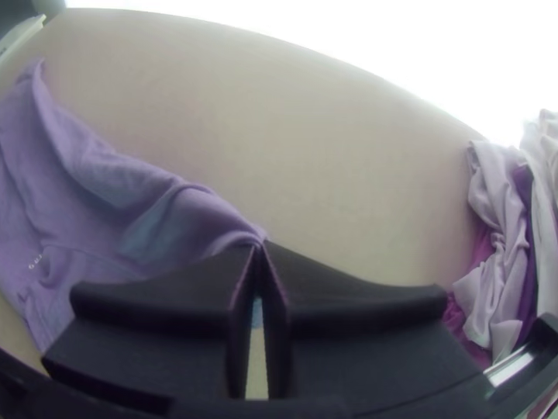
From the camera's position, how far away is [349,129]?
284 millimetres

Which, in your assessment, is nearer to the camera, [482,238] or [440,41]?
[482,238]

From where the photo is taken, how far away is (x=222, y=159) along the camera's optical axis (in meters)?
0.26

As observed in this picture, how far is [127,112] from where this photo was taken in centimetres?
27.7

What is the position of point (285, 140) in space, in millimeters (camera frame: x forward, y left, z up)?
(273, -7, 72)

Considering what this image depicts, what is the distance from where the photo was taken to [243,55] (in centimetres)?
31.9

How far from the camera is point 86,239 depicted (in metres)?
0.21

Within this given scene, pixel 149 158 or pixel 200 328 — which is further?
pixel 149 158

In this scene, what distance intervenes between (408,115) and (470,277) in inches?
8.29

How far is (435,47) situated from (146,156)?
0.48 meters

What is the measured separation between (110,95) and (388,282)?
403 mm

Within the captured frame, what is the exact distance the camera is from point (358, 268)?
231 millimetres

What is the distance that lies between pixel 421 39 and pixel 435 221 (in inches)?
12.76

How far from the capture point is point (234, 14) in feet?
1.20

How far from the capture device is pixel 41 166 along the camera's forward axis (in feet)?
0.73

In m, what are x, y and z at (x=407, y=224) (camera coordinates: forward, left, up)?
(0.248, -0.130, -0.018)

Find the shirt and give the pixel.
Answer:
(144, 202)

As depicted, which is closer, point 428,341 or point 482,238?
point 428,341
